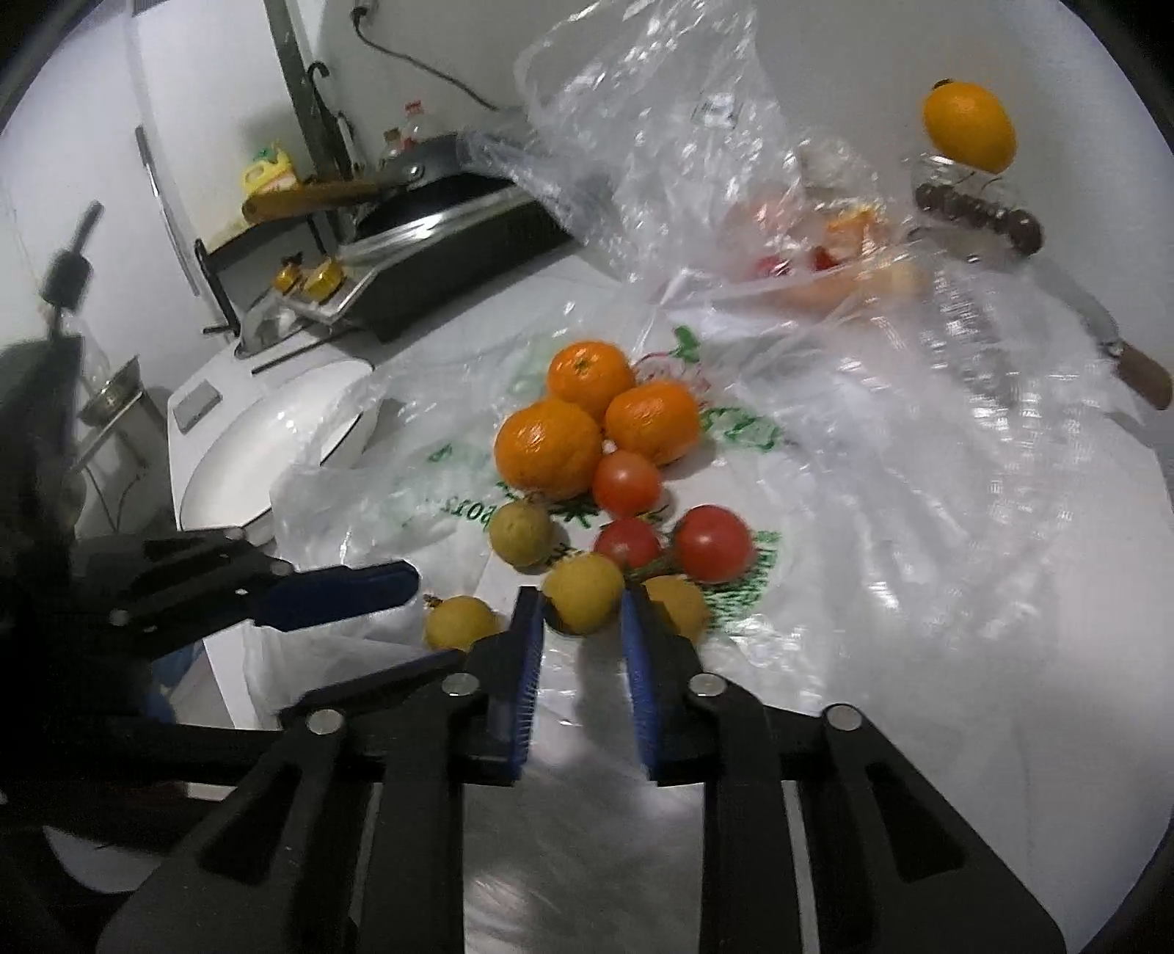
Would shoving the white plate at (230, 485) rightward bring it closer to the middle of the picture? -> yes
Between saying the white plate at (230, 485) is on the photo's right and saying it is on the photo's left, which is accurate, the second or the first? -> the second
